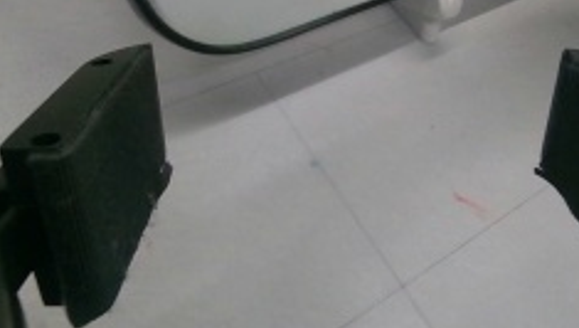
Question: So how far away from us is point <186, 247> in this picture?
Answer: 16.5 cm

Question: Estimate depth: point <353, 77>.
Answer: 20.7 cm

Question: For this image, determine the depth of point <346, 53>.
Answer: 21.2 cm

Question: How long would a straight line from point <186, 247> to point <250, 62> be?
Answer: 7.5 cm

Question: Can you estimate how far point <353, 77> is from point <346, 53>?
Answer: 1.2 cm

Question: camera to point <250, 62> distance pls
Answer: 20.2 cm

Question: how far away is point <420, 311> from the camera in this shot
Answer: 16.8 cm

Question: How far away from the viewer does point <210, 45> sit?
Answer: 16.5 cm

